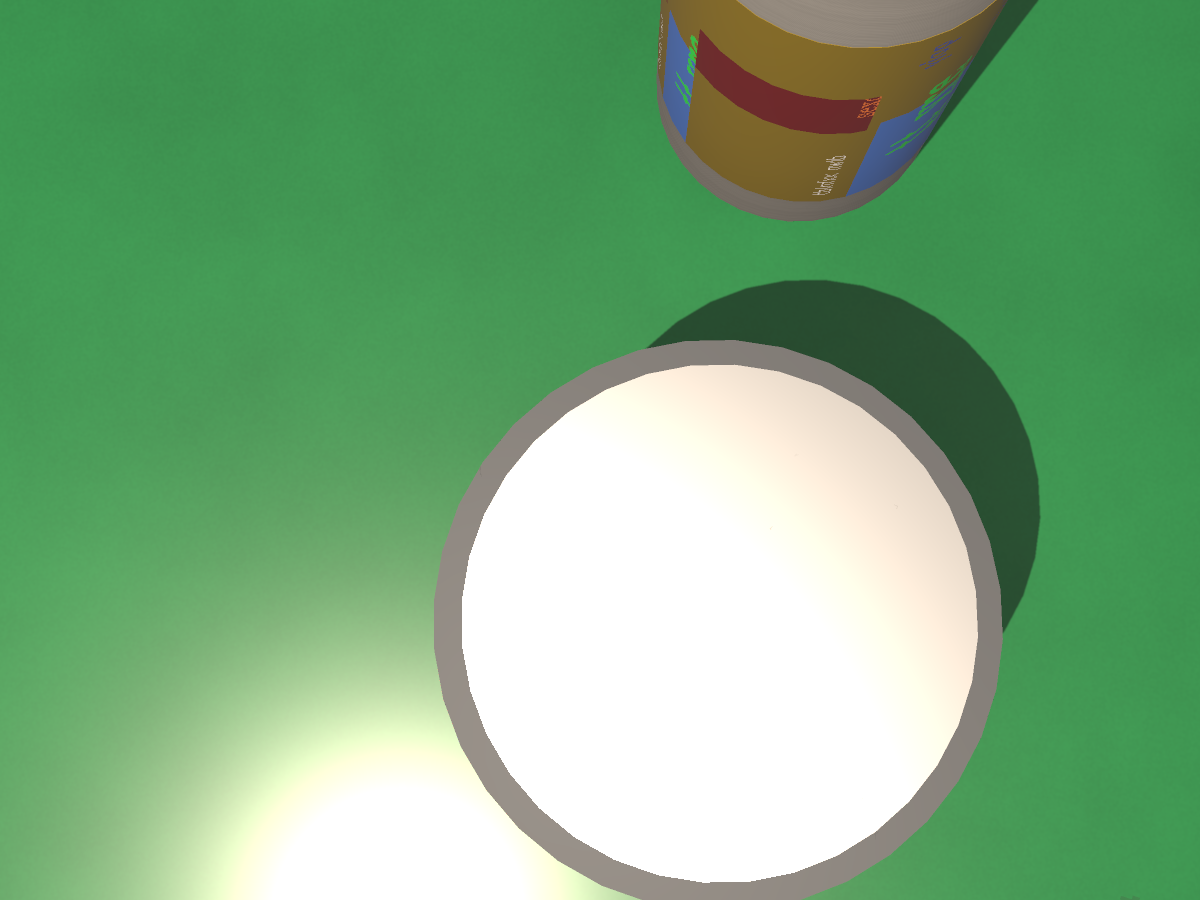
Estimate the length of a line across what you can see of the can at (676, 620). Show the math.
Real span ≈ 7.3 cm
Edges: (434, 620), (1001, 620)
Span in pixels = 1001 - 434 = 567 px
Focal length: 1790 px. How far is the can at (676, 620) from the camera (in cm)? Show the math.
Distance from the camera = focal length · real span / span in pixels = 1790 · 7.3 / 567 = 23.0 cm
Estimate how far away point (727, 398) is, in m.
0.232
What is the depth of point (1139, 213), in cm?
34.7
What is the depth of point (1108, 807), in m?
0.333
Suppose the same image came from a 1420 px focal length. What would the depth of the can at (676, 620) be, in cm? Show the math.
Distance from the camera = focal length · real span / span in pixels = 1420 · 7.3 / 567 = 18.3 cm
